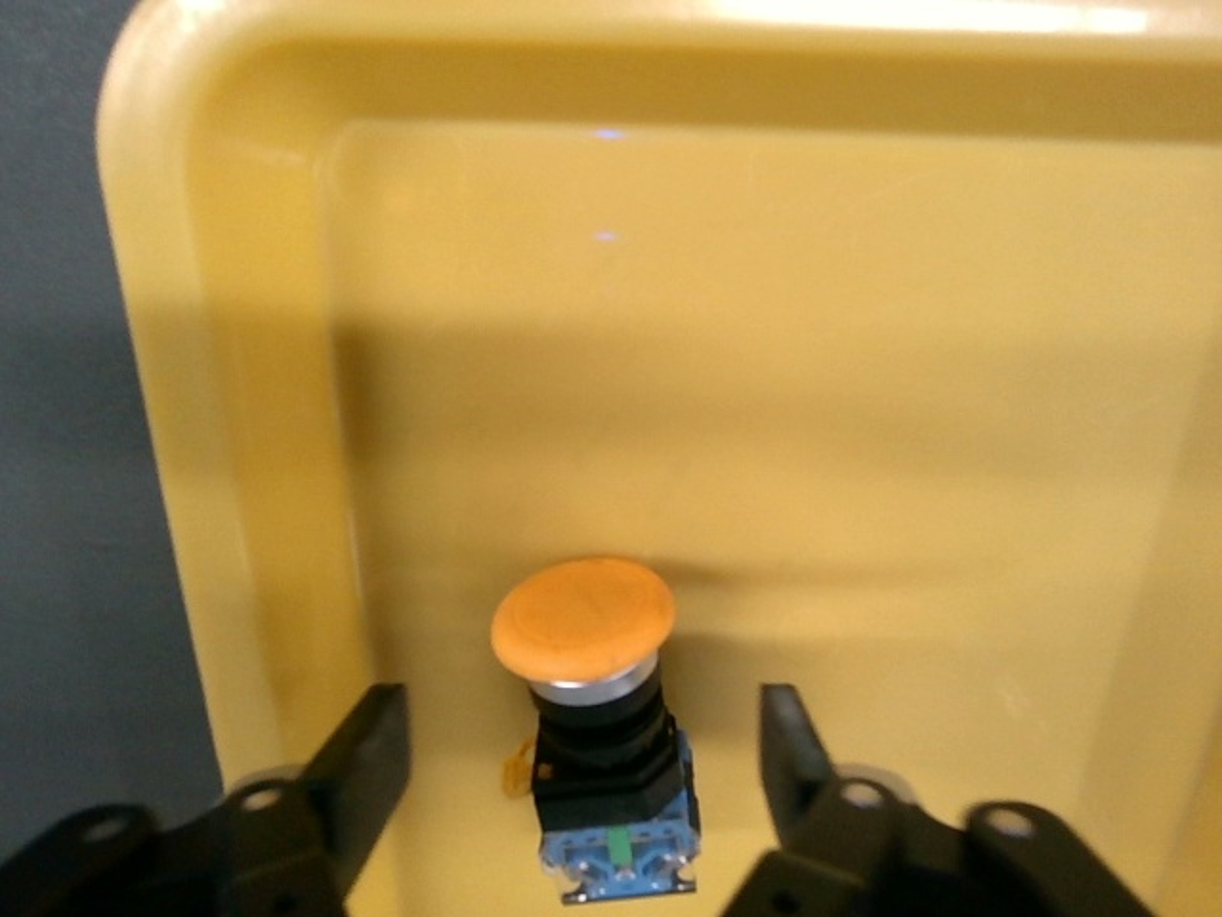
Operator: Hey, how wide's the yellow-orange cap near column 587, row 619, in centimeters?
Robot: 3.8 cm
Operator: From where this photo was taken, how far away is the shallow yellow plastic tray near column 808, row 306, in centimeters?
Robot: I'd say 15.4 cm.
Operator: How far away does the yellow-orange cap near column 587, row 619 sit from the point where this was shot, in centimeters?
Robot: Roughly 15.4 cm from the viewpoint.
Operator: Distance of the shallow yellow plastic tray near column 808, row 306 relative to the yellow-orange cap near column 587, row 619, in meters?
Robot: Around 0.080 m, point to point.
